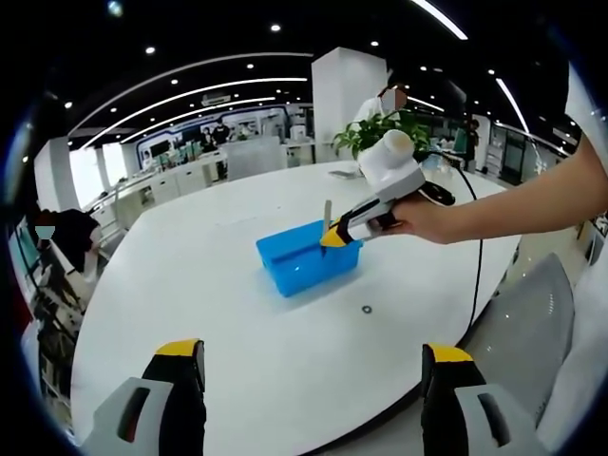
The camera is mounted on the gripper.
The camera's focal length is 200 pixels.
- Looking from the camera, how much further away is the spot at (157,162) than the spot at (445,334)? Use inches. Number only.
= 117.8
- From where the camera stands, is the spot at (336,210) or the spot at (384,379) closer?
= spot at (384,379)
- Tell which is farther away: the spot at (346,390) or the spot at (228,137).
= spot at (228,137)
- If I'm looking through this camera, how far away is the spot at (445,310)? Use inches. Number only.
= 10.7
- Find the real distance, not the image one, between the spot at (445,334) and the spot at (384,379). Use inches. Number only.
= 4.7
